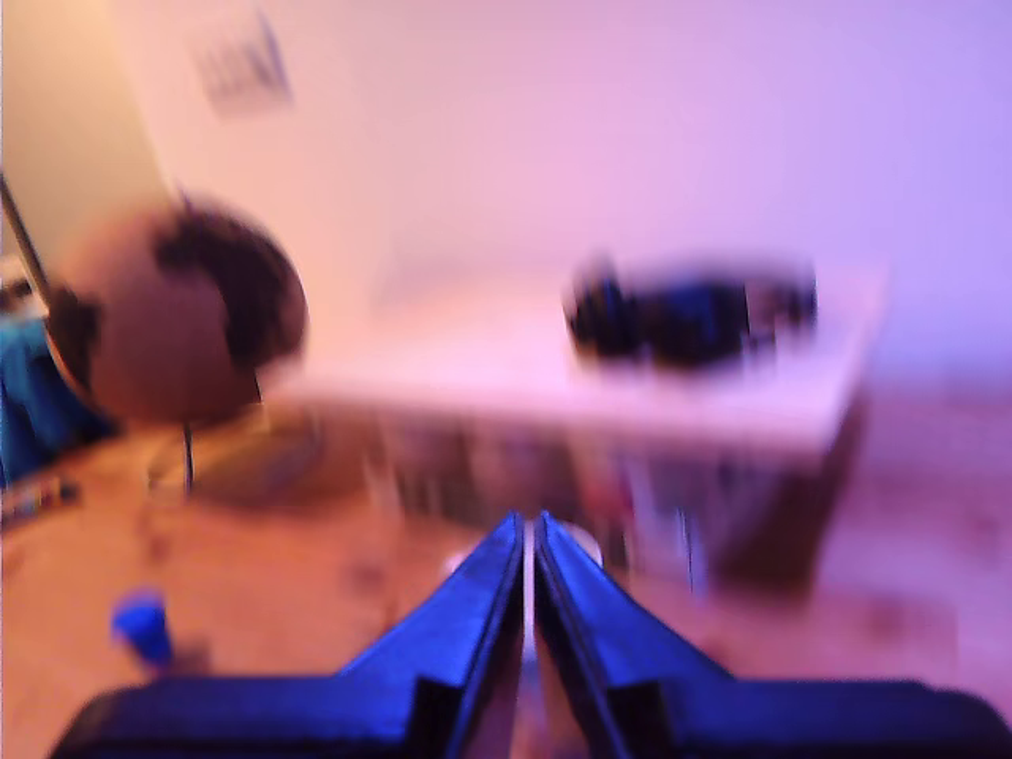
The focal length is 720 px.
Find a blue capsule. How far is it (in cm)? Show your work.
Position in the image: (143, 628)
Edge pixels: (135, 597), (147, 665)
Apparent span = √((147 - 135)² + (665 - 597)²) = 69 px
Physical span ≈ 4.9 cm
Distance from the camera = focal length · physical span / apparent span = 720 · 4.9 / 69 = 51.1 cm
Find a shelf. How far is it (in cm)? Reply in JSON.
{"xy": [619, 381], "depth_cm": 48.6}
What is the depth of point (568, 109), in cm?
75.4
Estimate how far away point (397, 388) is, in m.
0.553
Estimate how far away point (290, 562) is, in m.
0.612
